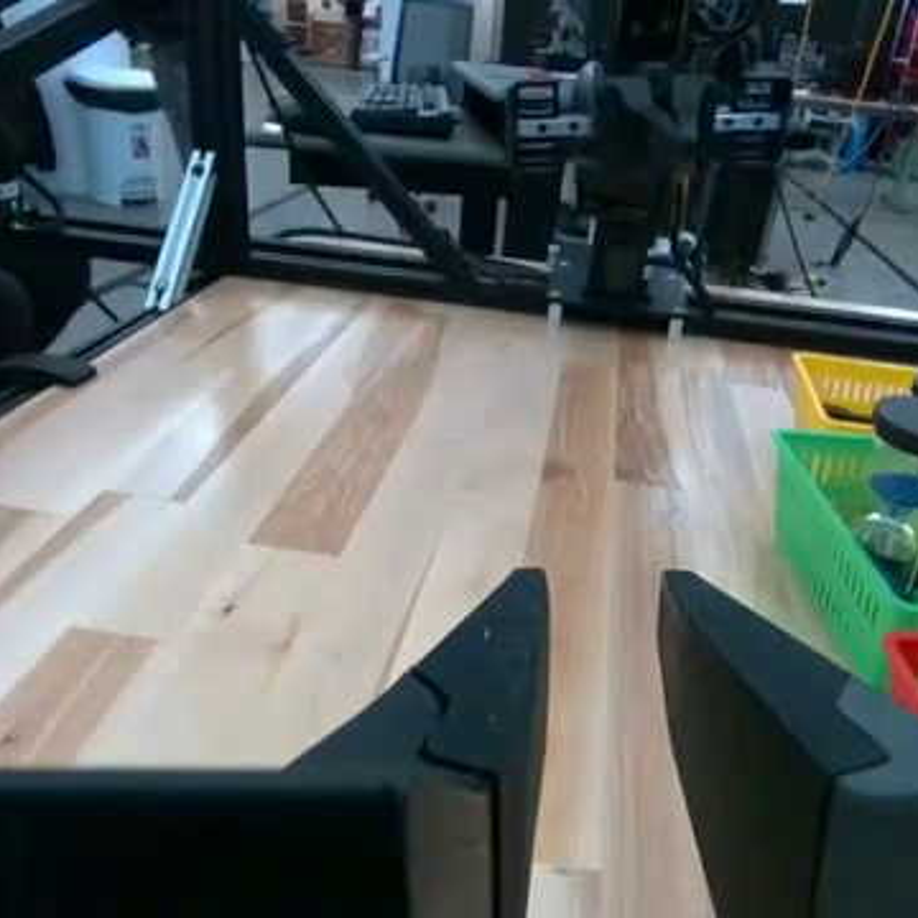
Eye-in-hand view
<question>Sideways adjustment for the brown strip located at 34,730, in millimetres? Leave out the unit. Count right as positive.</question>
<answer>-184</answer>
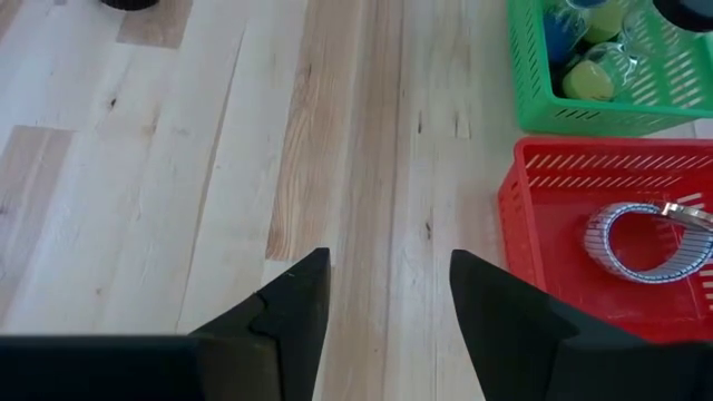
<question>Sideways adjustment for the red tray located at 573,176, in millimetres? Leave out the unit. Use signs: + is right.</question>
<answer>128</answer>
